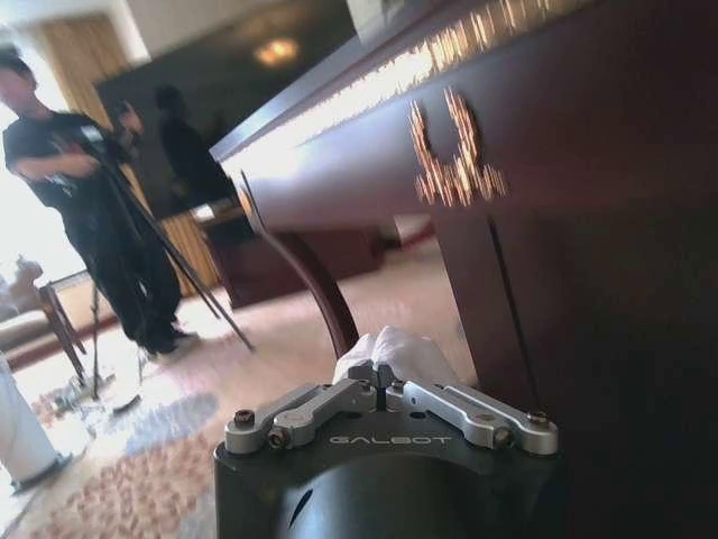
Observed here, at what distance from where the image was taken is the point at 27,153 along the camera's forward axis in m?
1.809

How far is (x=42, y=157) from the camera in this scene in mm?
1831

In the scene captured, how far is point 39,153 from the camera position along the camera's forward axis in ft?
5.998
